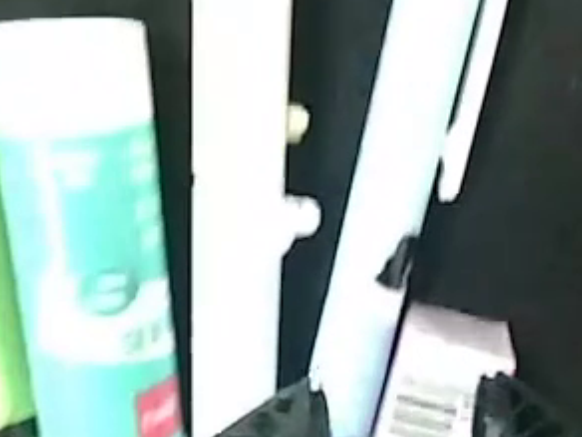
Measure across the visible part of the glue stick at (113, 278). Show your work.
Physical size ≈ 2.0 cm
Opposite edges: (18, 291), (166, 272)
Size in pixels = sqrt((166 - 18)^2 + (291 - 272)^2) = 149 px
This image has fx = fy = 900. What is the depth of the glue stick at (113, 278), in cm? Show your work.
Distance = focal length * physical size / size in pixels = 900 * 2.0 / 149 = 12.1 cm
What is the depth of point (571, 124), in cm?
12.8
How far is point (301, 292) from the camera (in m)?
0.14
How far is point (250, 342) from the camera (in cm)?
12.7
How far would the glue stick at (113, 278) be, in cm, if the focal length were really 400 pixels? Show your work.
Distance = focal length * physical size / size in pixels = 400 * 2.0 / 149 = 5.4 cm
